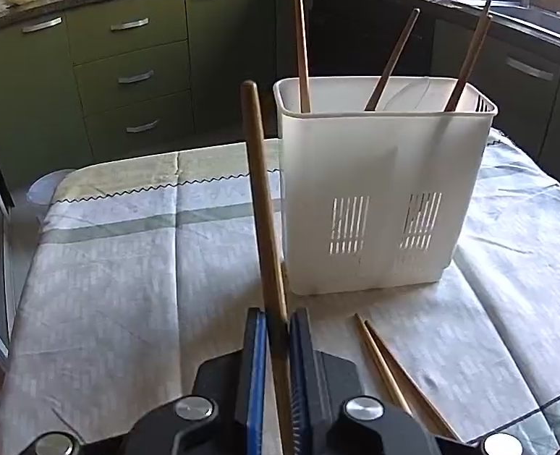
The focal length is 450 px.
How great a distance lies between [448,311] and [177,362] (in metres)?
0.215

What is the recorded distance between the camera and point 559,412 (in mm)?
254

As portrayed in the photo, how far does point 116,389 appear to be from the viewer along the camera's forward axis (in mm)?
285

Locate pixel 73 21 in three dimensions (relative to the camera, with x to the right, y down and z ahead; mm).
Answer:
(-763, -757, 1391)

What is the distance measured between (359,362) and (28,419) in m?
0.241

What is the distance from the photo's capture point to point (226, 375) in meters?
0.098

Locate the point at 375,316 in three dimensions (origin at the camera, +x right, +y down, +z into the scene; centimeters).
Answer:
(7.5, 7.0, 33.8)

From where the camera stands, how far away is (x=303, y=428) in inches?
3.23

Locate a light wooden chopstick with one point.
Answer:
[265,203]

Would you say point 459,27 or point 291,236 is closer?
point 291,236

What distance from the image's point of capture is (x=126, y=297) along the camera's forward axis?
354mm

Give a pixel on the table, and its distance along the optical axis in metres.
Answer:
(133, 275), 0.375 metres

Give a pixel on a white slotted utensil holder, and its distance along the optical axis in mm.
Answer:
(384, 189), 292 mm

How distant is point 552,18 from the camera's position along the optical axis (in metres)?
1.086

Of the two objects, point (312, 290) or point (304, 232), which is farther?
point (312, 290)

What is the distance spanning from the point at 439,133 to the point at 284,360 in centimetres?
20.0

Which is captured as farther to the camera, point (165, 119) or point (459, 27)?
point (165, 119)

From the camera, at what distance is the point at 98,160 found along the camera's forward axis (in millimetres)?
1771

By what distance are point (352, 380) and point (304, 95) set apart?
23.1cm

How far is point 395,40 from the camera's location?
1.233 metres
